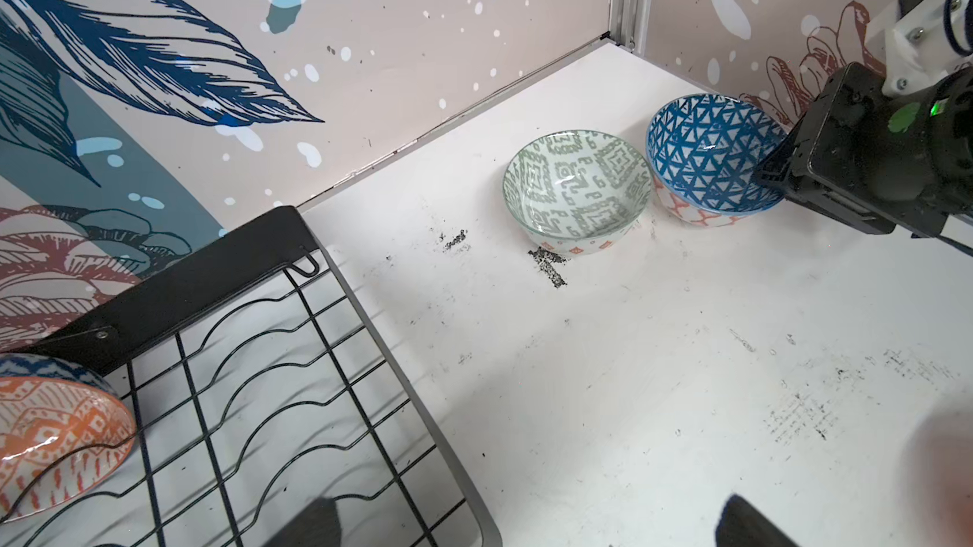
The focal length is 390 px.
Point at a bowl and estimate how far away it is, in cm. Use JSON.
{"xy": [578, 181], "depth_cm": 36.3}
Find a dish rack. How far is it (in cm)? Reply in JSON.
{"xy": [244, 356], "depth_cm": 31.5}
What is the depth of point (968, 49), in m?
0.200
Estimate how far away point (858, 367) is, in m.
0.268
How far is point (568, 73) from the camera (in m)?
0.496
